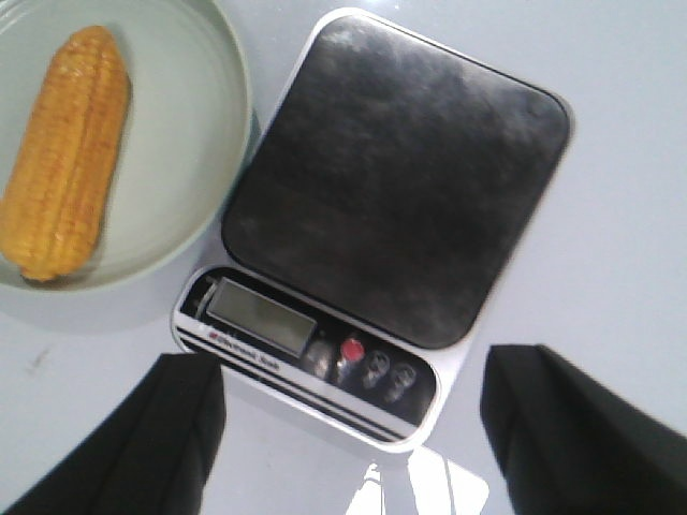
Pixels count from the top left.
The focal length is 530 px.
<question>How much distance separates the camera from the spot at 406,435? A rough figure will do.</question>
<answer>The spot at 406,435 sits about 27 centimeters away.</answer>
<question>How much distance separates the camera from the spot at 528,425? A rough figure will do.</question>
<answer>The spot at 528,425 sits about 9 centimeters away.</answer>
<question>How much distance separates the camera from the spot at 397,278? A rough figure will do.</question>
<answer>The spot at 397,278 sits about 26 centimeters away.</answer>
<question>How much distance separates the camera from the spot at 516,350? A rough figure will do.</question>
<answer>The spot at 516,350 sits about 11 centimeters away.</answer>
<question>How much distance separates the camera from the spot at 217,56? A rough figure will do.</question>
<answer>The spot at 217,56 sits about 30 centimeters away.</answer>
